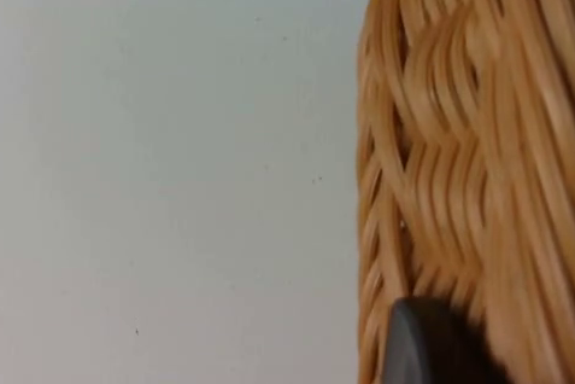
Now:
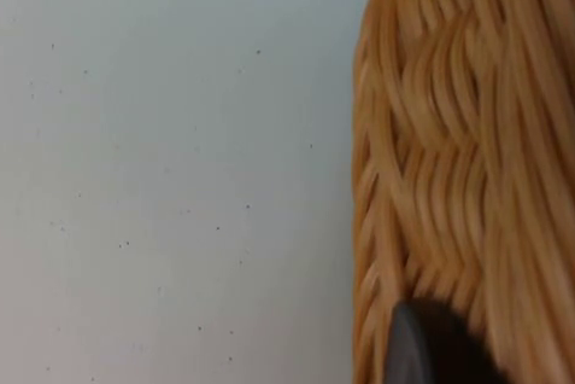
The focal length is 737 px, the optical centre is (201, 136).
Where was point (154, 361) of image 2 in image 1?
[344, 266]
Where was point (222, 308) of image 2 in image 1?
hidden
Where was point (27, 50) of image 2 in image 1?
[240, 12]
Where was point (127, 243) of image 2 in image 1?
[321, 170]
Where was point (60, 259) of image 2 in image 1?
[266, 180]
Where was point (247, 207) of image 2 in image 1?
hidden
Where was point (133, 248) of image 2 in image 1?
[326, 174]
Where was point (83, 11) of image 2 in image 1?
out of view
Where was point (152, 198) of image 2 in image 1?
[344, 133]
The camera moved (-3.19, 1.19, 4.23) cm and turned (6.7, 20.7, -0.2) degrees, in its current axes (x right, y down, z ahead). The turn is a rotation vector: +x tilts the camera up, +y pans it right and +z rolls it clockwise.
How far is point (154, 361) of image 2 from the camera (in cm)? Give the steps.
Match in image 1: (344, 266)
Lens distortion: small
Without the rotation = (344, 266) rotated by (-6.7, -20.7, 0.2) degrees = (74, 357)
Parallax in x = 74 − 154 = -80 px
Pixels from centre = 74 − 201 = -127 px
Depth = (focal length × move right − pixels from centre × move ahead) / parallax = (737 × (-3.19) − (-127) × 4.23) / (-80) = (-2351.03 − (-537.21)) / (-80) = -1813.82 / (-80) = 22.7 cm
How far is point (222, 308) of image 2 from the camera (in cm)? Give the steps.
Match in image 1: hidden, so can't triangulate
Depth ≈ 23.1 cm
